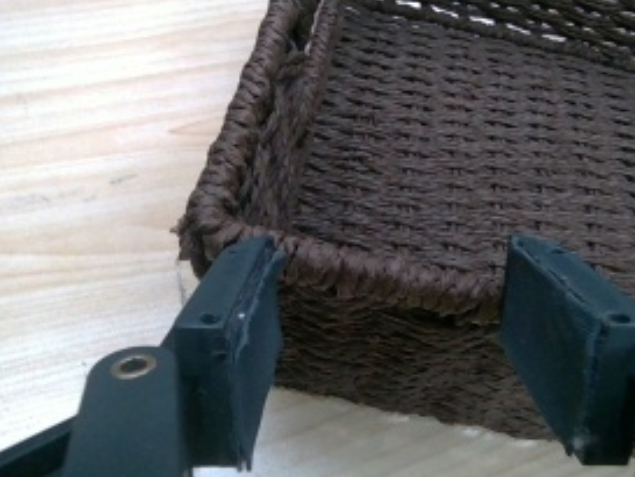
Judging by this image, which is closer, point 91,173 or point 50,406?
point 50,406

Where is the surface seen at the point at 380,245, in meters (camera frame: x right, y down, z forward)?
(0.029, 0.003, 0.234)

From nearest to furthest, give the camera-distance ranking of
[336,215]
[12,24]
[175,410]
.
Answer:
[175,410] < [336,215] < [12,24]

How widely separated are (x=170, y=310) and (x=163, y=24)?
0.196m

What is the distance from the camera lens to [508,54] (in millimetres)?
312

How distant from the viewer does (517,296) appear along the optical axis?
93 mm

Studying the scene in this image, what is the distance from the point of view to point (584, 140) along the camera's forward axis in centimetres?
28.1

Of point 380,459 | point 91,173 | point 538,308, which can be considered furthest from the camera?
point 91,173

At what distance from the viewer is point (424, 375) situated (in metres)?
0.175

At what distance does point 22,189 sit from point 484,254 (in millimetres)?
229

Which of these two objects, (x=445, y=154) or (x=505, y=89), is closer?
(x=445, y=154)

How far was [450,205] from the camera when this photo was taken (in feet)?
0.819

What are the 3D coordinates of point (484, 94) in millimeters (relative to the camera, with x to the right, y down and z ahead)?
(98, -85, 293)

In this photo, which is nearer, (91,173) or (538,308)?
(538,308)

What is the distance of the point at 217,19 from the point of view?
33.1 cm

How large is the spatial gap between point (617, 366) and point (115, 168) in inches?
9.91

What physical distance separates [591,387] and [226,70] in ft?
0.927

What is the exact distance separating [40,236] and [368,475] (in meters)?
0.184

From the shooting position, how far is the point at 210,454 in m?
0.075

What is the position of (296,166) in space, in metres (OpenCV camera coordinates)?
(-0.009, -0.034, 0.237)

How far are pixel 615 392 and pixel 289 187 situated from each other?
172 millimetres

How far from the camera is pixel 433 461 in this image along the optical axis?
203 mm

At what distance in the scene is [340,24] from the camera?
1.010 ft
